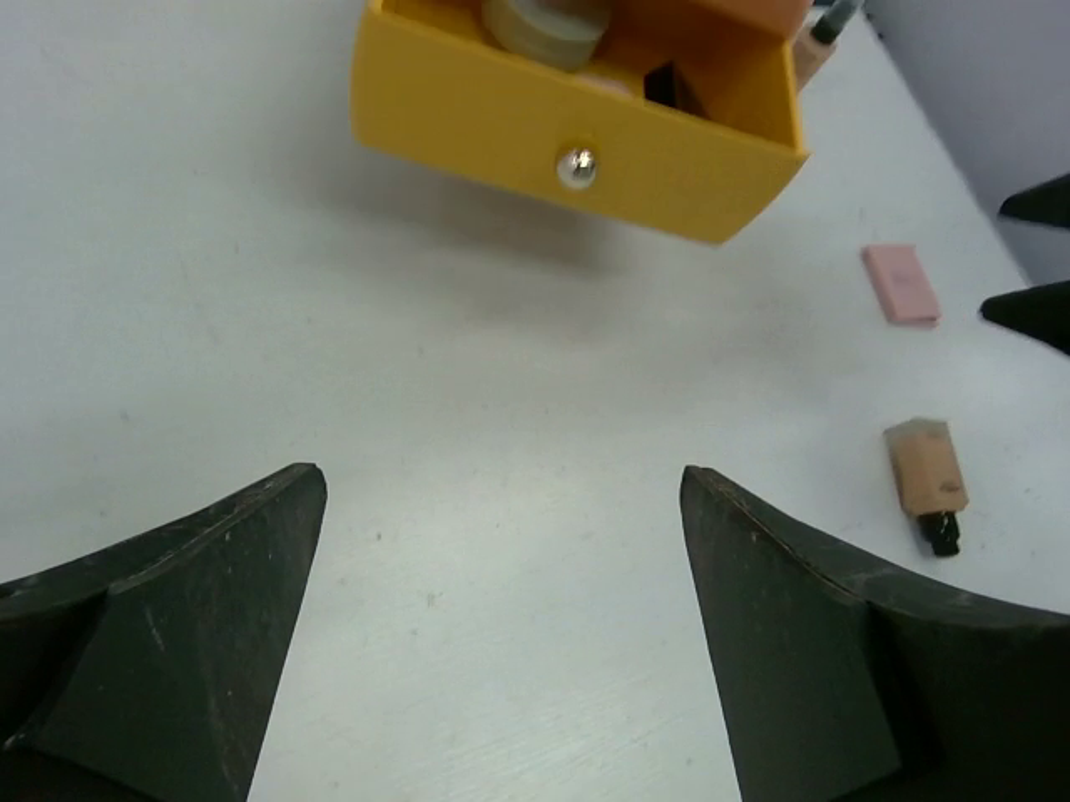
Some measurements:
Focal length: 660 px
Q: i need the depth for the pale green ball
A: It's roughly 14.4 inches from the lens.
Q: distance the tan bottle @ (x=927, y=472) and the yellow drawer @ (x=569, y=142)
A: My estimate is 14.1 inches.
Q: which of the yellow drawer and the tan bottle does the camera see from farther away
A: It's the tan bottle.
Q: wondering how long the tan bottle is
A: Around 4.0 inches long.
